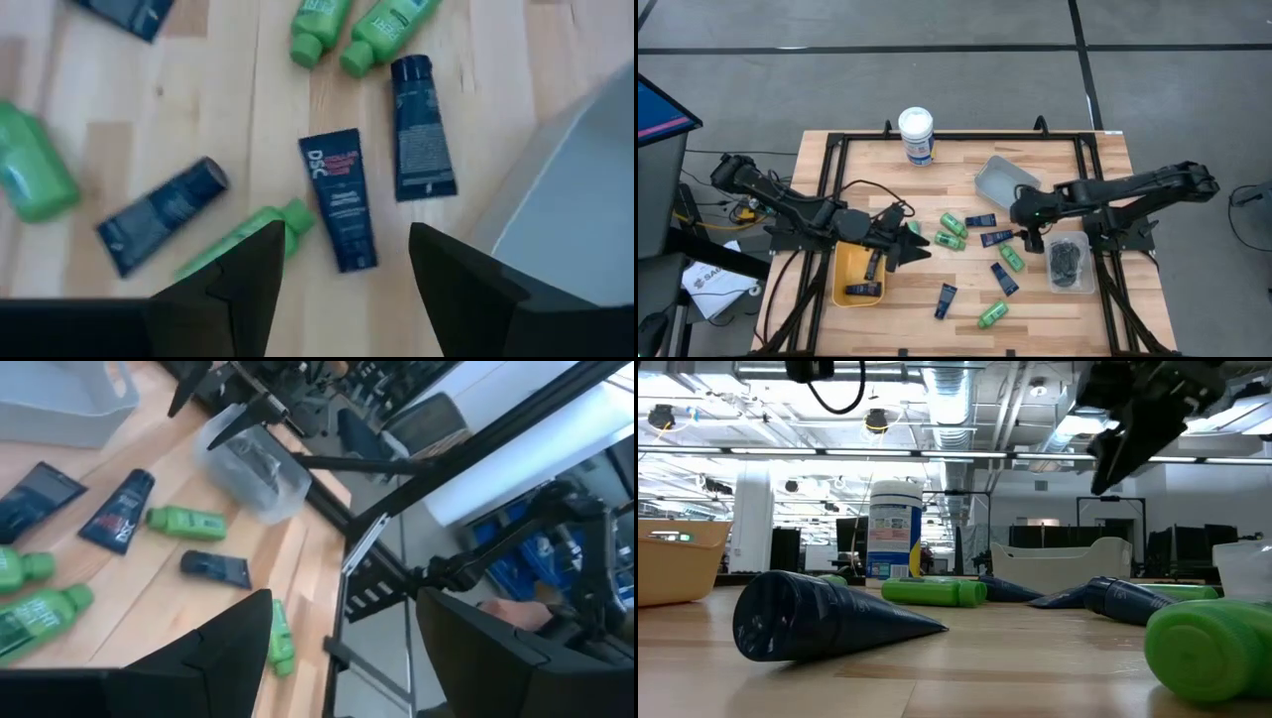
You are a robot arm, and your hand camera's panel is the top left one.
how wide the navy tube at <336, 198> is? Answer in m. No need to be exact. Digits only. 0.03
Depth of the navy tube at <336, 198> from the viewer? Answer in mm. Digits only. 220
